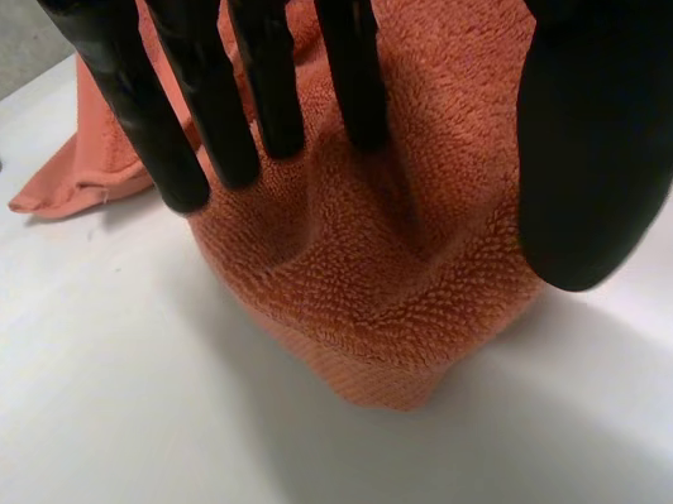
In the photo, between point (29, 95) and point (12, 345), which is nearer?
point (12, 345)

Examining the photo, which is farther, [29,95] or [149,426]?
[29,95]

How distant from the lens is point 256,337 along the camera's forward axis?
164mm

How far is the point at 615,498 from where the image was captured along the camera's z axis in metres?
0.107

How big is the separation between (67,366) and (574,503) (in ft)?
0.561

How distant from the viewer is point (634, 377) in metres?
0.122

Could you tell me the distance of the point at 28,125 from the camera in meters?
0.457

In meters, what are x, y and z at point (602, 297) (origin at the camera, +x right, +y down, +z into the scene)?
(0.075, 0.013, 0.138)

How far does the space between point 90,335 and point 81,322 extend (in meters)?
0.012

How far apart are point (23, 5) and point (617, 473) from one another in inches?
30.15

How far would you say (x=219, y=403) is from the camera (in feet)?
0.494

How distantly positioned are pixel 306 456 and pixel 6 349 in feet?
0.499

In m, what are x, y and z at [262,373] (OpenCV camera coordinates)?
(-0.023, 0.037, 0.153)

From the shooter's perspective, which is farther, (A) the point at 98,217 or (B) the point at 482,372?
(A) the point at 98,217

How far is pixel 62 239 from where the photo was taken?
0.262m

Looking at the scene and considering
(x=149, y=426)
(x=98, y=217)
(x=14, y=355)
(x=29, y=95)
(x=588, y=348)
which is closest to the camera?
(x=588, y=348)

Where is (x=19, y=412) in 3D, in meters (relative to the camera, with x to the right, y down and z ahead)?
(-0.113, 0.057, 0.179)

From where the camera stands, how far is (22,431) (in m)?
0.171

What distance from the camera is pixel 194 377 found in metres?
0.159

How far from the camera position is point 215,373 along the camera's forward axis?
0.158 m

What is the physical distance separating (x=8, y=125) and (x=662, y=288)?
56.4cm

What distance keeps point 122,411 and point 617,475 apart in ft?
0.464

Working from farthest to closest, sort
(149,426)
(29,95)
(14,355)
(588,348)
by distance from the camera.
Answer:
(29,95), (14,355), (149,426), (588,348)
